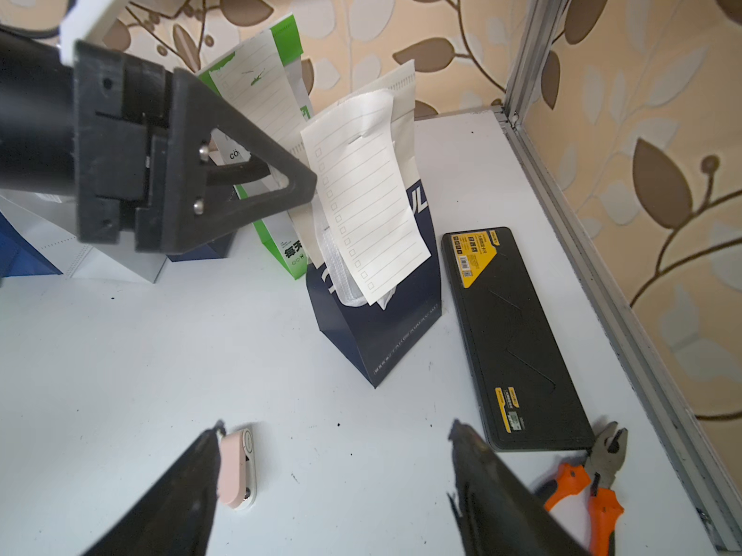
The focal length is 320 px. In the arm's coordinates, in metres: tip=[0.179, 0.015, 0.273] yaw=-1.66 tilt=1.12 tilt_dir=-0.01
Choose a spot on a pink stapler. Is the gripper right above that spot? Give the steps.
Pink stapler: at (238, 468)
Going straight down, the gripper lands at: (378, 503)
Gap right in the picture ≈ -0.135 m
Gap up in the picture ≈ 0.025 m
Picture right, in the arm's axes = (cos(yaw), sin(yaw)) = (cos(-1.66), sin(-1.66)) = (-0.089, -0.996)
Picture up, in the arm's axes = (-sin(yaw), cos(yaw)) = (0.996, -0.089)
Move = gap right * picture right + gap up * picture up = -0.135 * (-0.089, -0.996) + 0.025 * (0.996, -0.089) = (0.037, 0.132) m
New position = tip + move = (0.179, 0.015) + (0.037, 0.132) = (0.216, 0.147) m
Length of the move = sqrt(0.037^2 + 0.132^2) = 0.137 m
Lined up (within 0.02 m)? 0.137 >= 0.02, so no
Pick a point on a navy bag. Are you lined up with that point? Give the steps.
Navy bag: at (379, 332)
Going straight down, the gripper lands at: (378, 503)
Gap right in the picture ≈ 0.016 m
Gap up in the picture ≈ 0.126 m
Picture right, in the arm's axes = (cos(yaw), sin(yaw)) = (cos(-1.66), sin(-1.66)) = (-0.089, -0.996)
Picture up, in the arm's axes = (-sin(yaw), cos(yaw)) = (0.996, -0.089)
Move = gap right * picture right + gap up * picture up = 0.016 * (-0.089, -0.996) + 0.126 * (0.996, -0.089) = (0.124, -0.027) m
New position = tip + move = (0.179, 0.015) + (0.124, -0.027) = (0.303, -0.012) m
Length of the move = sqrt(0.124^2 + (-0.027)^2) = 0.127 m
Lined up (within 0.02 m)? 0.127 >= 0.02, so no
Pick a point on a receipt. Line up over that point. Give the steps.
Receipt: at (366, 185)
Going straight down, the gripper lands at: (378, 503)
Gap right in the picture ≈ 0.017 m, after correcting for the viewing angle (in raw pixels, the point is left of the landing spot)
Gap up in the picture ≈ 0.170 m
Picture right, in the arm's axes = (cos(yaw), sin(yaw)) = (cos(-1.66), sin(-1.66)) = (-0.089, -0.996)
Picture up, in the arm's axes = (-sin(yaw), cos(yaw)) = (0.996, -0.089)
Move = gap right * picture right + gap up * picture up = 0.017 * (-0.089, -0.996) + 0.170 * (0.996, -0.089) = (0.168, -0.032) m
New position = tip + move = (0.179, 0.015) + (0.168, -0.032) = (0.347, -0.017) m
Length of the move = sqrt(0.168^2 + (-0.032)^2) = 0.171 m
Already lined up (within 0.02 m)? 0.171 >= 0.02, so no
